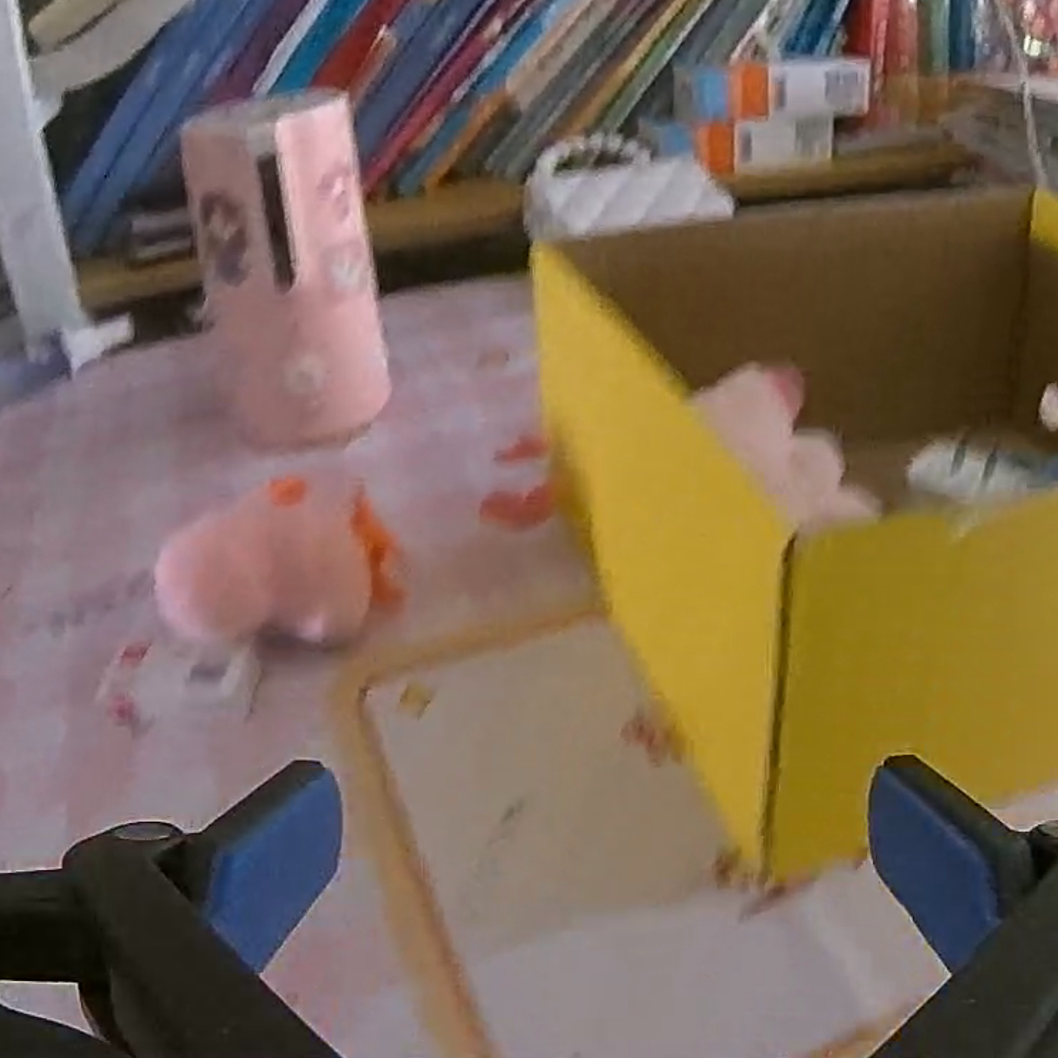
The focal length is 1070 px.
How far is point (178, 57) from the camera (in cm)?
64.2
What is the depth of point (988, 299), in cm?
46.5
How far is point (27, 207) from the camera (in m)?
0.575
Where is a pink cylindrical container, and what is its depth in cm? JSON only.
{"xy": [268, 170], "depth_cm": 43.6}
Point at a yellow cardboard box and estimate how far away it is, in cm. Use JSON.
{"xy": [997, 645], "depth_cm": 25.8}
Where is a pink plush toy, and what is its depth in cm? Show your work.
Position in the image: (301, 556)
Endpoints: (269, 482), (281, 636)
Size in the image = √((281 − 269)² + (636 − 482)²) = 154 px
Physical size ≈ 5.6 cm
Distance from the camera = focal length × physical size ÷ size in the image = 1070 × 5.6 ÷ 154 = 38.9 cm
